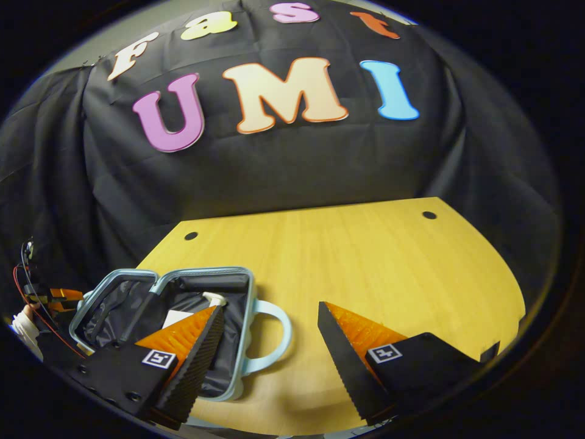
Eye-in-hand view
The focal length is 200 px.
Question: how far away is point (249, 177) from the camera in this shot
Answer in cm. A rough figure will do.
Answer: about 65 cm

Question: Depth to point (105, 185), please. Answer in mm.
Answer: about 572 mm

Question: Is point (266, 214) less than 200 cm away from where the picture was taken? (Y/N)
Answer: Y

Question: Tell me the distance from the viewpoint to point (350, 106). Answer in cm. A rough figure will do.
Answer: about 52 cm

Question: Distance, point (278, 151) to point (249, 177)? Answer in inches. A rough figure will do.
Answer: about 6 in

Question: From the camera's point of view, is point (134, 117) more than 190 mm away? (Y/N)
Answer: Y

